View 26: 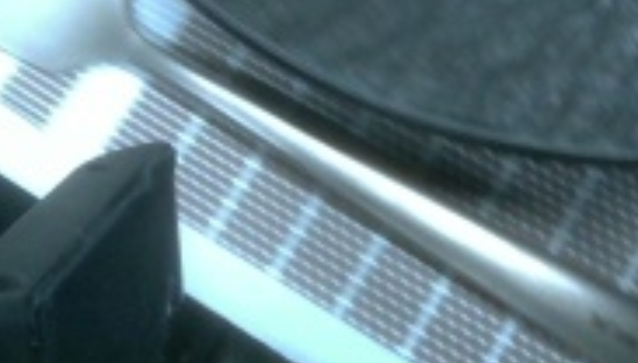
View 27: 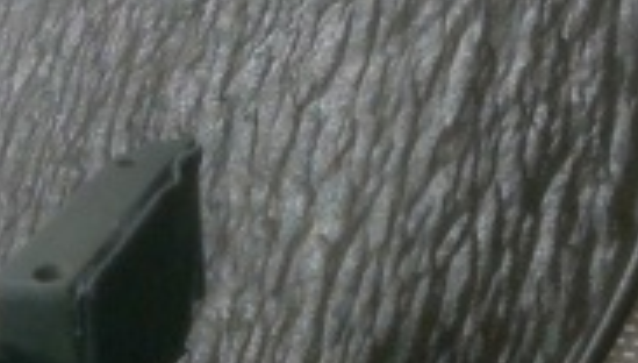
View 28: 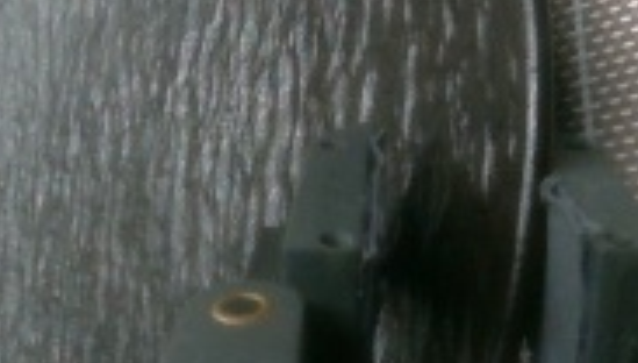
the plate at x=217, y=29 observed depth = 5.9 in.
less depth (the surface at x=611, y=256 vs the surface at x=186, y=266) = The surface at x=611, y=256.
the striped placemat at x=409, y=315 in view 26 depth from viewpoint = 5.0 in.
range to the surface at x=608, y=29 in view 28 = 4.2 in.
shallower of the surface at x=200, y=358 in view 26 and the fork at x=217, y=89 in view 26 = The fork at x=217, y=89 in view 26.
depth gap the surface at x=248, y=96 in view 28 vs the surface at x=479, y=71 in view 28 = 2.1 in.
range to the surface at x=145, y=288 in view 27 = 3.4 in.
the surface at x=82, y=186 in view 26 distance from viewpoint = 3.4 in.
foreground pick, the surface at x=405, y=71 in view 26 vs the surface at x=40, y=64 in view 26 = The surface at x=405, y=71 in view 26.
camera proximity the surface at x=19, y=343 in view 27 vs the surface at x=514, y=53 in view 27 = The surface at x=19, y=343 in view 27.
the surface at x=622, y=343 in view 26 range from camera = 4.6 in.
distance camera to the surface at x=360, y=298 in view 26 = 5.0 in.
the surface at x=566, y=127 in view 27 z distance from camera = 4.1 in.
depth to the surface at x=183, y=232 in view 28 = 5.7 in.
